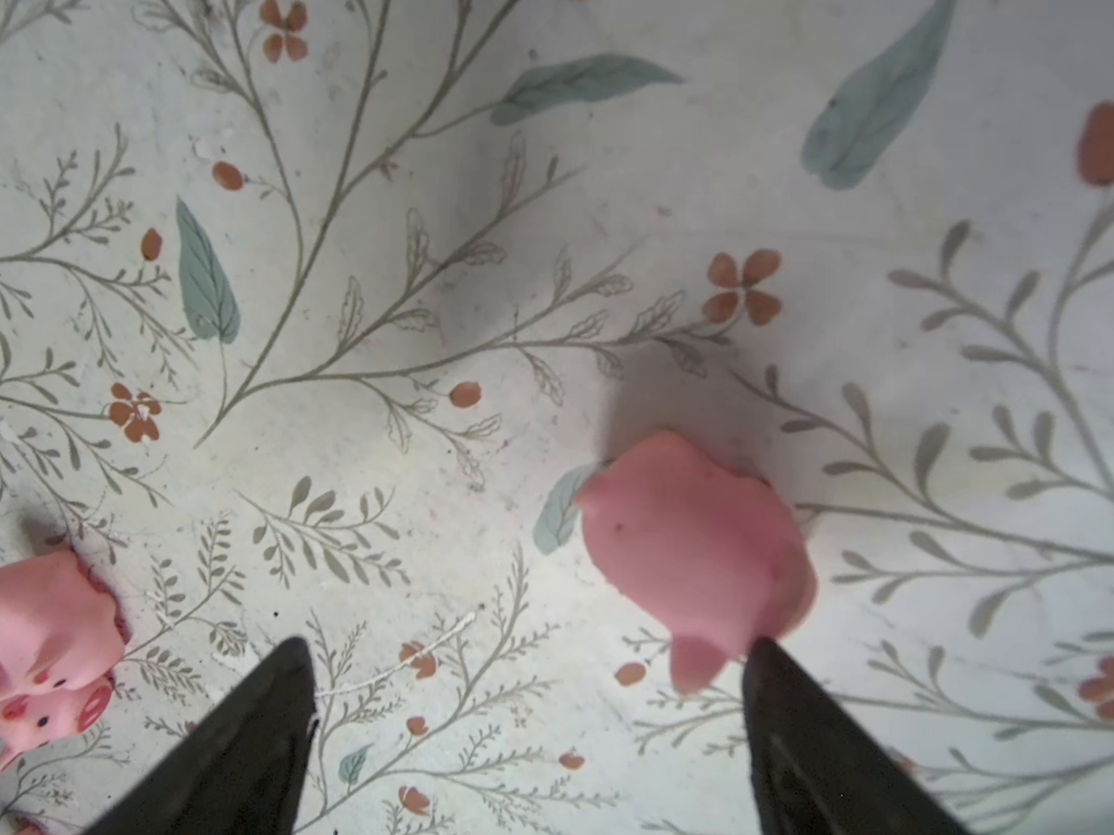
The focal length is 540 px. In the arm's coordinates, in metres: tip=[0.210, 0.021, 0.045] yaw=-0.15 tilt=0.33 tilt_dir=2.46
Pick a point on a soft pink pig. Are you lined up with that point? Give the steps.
Soft pink pig: pixel (37, 610)
Spot straight below the gripper: (567, 536)
Gap right in the image: about -0.160 m
Gap up in the image: about -0.042 m
Image right, in the arm's axes = (cos(yaw), sin(yaw)) = (cos(-0.15), sin(-0.15)) = (0.989, -0.149)
Image up, in the arm's axes = (-sin(yaw), cos(yaw)) = (0.149, 0.989)
Move = gap right * image right + gap up * image up = -0.160 * (0.989, -0.149) + (-0.042) * (0.149, 0.989) = (-0.164, -0.018) m
Goal = tip + move = (0.210, 0.021) + (-0.164, -0.018) = (0.046, 0.003) m
Distance to move = sqrt((-0.164)^2 + (-0.018)^2) = 0.165 m
Lined up (within 0.02 m)? 0.165 >= 0.02, so no
